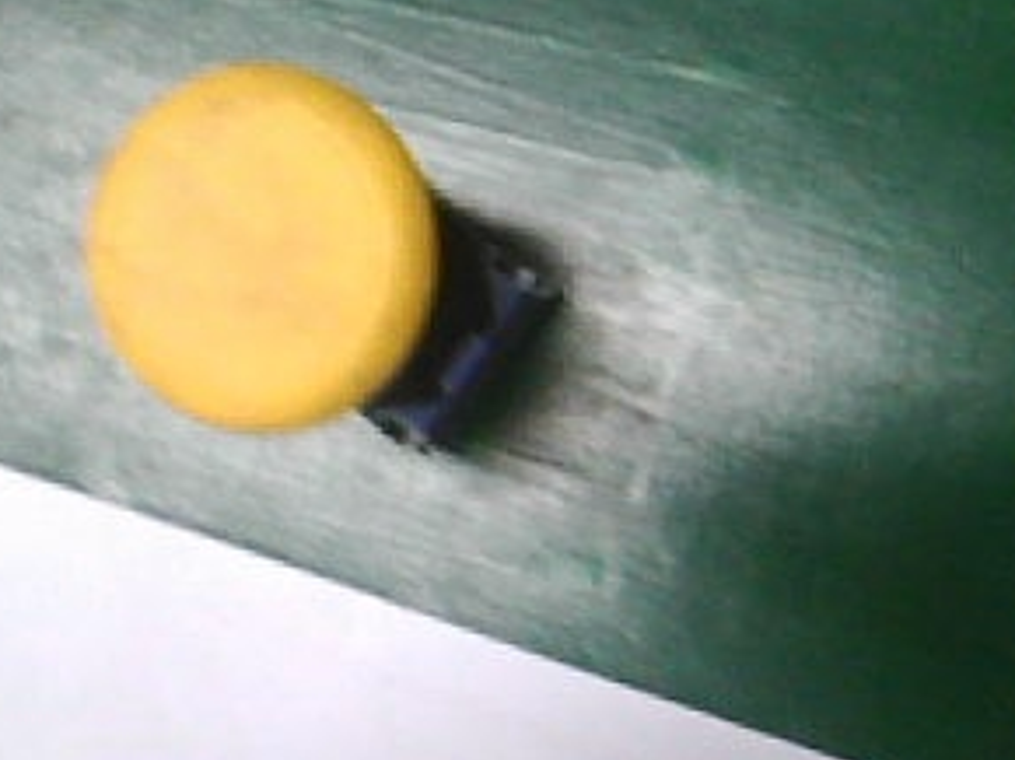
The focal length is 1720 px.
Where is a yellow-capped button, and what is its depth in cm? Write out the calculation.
Location: (264, 229)
Opposite edges: (136, 122), (391, 377)
Apparent span = √((391 - 136)² + (377 - 122)²) = 361 px
Actual span ≈ 3.9 cm
Depth = focal length · actual span / apparent span = 1720 · 3.9 / 361 = 18.6 cm
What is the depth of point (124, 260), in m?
0.18
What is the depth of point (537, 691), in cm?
32.2
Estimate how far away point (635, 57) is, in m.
0.25
